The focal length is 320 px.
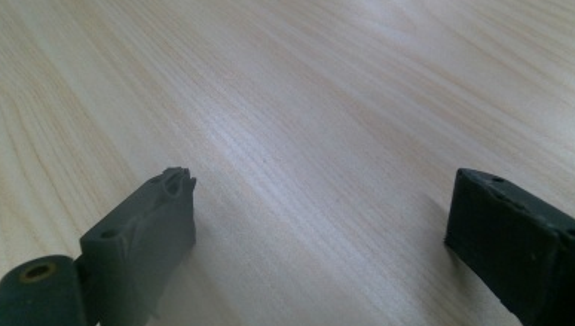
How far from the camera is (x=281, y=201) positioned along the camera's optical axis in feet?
0.358

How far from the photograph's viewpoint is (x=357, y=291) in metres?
0.095

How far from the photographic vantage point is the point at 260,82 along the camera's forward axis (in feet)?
0.444

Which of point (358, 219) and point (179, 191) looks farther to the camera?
point (358, 219)

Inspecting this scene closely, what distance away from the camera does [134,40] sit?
14.9cm

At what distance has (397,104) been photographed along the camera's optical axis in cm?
12.8

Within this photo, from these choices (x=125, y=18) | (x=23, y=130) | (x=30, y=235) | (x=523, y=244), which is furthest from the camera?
(x=125, y=18)

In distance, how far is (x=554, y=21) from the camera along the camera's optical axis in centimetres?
15.1

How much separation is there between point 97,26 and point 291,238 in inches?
5.44

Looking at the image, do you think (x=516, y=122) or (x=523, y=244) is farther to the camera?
(x=516, y=122)

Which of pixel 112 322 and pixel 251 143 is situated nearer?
pixel 112 322

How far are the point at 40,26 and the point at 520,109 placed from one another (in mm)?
216

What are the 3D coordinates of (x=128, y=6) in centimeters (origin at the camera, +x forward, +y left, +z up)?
(16.1, 7.9, 7.7)

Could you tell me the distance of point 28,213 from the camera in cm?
10.9

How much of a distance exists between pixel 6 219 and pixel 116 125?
47mm

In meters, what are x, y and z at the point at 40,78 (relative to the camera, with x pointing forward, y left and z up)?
(0.139, 0.105, 0.036)

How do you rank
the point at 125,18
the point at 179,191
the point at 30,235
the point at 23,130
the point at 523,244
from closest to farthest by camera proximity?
1. the point at 523,244
2. the point at 179,191
3. the point at 30,235
4. the point at 23,130
5. the point at 125,18

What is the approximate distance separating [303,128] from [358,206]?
0.119 feet

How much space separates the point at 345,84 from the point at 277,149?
0.042m

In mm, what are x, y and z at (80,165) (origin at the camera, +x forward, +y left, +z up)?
(117, 75, -1)

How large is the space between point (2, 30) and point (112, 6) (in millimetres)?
50

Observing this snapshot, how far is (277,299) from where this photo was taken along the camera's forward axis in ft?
0.309

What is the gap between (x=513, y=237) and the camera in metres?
0.063
